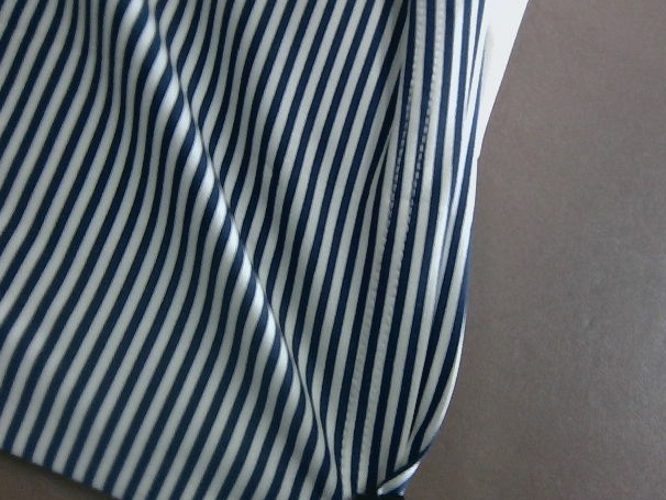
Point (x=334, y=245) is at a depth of 0.180 m.
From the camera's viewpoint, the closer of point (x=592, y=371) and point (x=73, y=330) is point (x=73, y=330).
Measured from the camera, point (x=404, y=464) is 0.173 m away.
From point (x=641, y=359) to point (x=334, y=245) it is 0.132 m.
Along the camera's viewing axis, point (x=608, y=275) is 0.201 m out.
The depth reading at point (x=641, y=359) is 0.201 m.
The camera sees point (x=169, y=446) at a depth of 0.172 m.
